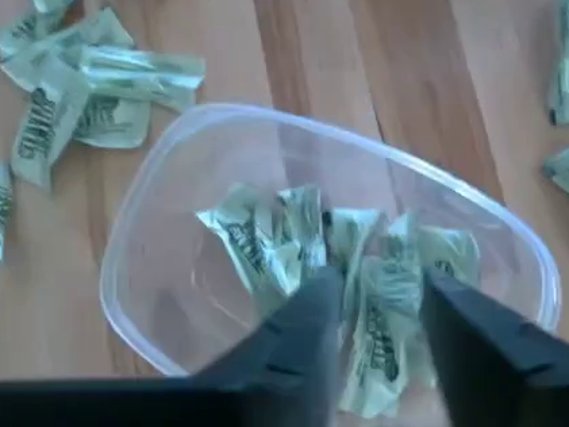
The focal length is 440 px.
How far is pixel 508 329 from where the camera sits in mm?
68

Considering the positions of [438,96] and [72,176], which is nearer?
[438,96]

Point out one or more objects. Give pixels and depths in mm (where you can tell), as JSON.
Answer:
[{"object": "clear bin", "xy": [147, 220]}, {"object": "sweetener packets", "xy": [106, 79], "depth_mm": 218}]

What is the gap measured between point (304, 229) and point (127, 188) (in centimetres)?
9.0

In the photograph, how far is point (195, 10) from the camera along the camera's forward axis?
0.221 metres

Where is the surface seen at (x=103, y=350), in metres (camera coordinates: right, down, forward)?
(-0.080, 0.062, 0.210)

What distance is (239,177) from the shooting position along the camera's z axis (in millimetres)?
203

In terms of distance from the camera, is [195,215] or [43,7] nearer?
[195,215]

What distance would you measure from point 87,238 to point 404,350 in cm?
15.4

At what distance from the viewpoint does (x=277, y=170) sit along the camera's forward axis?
19.8 cm

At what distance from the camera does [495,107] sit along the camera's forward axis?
0.573ft

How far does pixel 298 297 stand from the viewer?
3.47 inches

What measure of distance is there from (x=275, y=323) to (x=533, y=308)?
0.434ft

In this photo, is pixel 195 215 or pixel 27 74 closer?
pixel 195 215

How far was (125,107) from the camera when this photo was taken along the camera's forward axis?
0.220 m

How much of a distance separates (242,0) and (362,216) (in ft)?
0.399

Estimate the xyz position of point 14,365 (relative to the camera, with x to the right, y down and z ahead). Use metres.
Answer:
(-0.124, 0.070, 0.222)

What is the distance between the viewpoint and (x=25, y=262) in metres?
0.228
